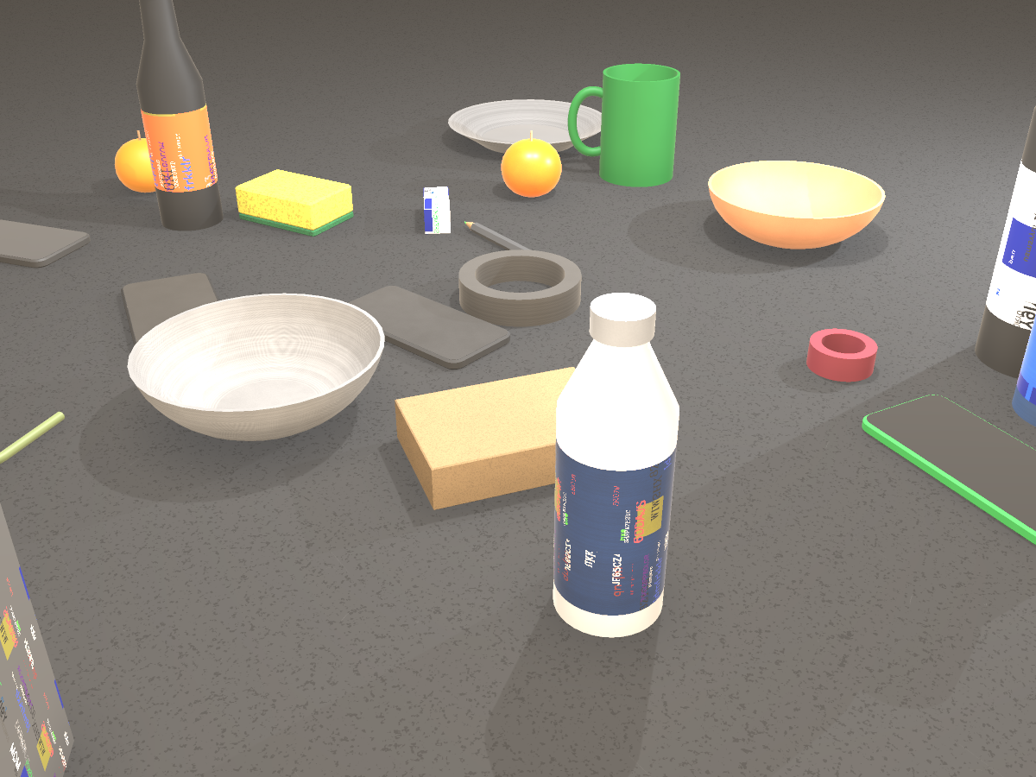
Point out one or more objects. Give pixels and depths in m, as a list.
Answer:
- bowl [257, 364]: 0.771 m
- pencil [494, 236]: 0.989 m

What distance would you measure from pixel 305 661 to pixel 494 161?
79.8cm

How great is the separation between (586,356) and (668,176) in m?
0.71

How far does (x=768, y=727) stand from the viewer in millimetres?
486

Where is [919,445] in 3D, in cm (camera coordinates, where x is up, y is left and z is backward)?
(-3.7, -26.1, -67.8)

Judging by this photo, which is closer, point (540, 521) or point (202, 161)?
point (540, 521)

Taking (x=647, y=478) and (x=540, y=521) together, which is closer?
(x=647, y=478)

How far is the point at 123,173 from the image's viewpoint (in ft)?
3.58

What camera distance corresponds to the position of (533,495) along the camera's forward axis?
2.113 feet

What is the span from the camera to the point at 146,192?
1.11 m

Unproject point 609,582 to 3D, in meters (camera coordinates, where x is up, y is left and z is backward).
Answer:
(-0.096, -0.046, -0.519)

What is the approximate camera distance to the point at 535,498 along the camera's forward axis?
0.64 metres

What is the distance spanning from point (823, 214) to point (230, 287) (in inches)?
22.59

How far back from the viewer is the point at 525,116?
1.34 metres

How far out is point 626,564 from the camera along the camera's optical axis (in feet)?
1.69

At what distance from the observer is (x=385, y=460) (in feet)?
2.23

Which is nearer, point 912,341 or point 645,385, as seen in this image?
point 645,385

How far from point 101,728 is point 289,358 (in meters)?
0.34
